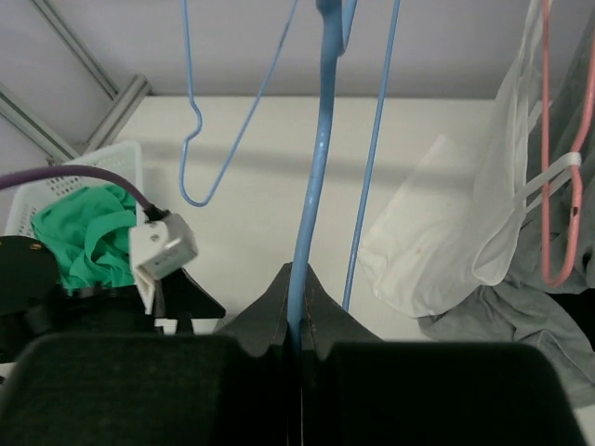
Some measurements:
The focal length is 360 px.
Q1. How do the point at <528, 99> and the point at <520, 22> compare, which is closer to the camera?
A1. the point at <528, 99>

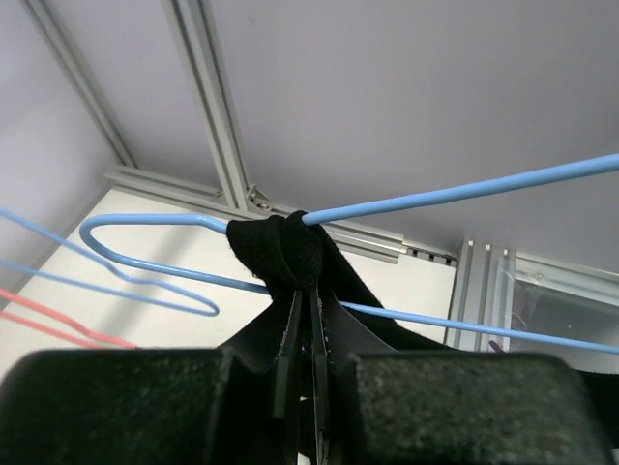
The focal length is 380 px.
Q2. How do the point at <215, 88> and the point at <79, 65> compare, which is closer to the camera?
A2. the point at <215, 88>

